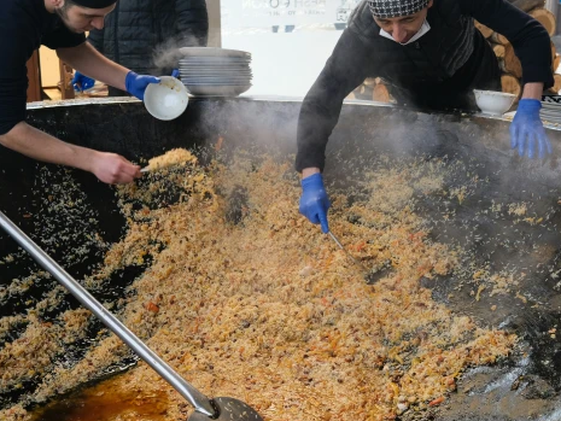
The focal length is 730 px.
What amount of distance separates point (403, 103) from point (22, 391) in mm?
1656

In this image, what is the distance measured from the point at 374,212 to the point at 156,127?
2.92ft

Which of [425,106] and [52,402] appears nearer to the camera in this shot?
[52,402]

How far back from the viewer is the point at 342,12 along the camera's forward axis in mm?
6918

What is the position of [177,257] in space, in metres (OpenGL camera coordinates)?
(-0.36, -0.17, -2.68)

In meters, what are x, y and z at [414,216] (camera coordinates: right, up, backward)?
(0.48, -0.02, -2.59)

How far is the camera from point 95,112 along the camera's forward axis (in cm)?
276

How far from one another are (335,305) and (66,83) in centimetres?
313

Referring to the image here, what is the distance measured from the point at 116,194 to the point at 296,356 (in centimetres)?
95

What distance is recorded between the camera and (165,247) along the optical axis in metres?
2.72

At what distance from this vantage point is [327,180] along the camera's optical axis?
2802 mm

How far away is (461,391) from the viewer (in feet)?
6.51

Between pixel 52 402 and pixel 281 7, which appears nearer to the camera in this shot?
pixel 52 402

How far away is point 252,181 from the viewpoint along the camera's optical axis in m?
2.84

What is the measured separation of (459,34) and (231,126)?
0.93 m

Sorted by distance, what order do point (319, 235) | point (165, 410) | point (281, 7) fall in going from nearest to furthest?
point (165, 410)
point (319, 235)
point (281, 7)

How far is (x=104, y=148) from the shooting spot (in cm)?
281

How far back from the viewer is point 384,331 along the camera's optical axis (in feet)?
7.48

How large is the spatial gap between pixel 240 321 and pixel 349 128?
847 millimetres

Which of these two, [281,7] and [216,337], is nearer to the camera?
[216,337]

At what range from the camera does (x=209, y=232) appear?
2734 mm

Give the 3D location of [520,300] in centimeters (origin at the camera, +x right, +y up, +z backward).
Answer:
(73, -28, -217)

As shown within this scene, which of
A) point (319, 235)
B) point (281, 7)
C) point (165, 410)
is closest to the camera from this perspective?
point (165, 410)
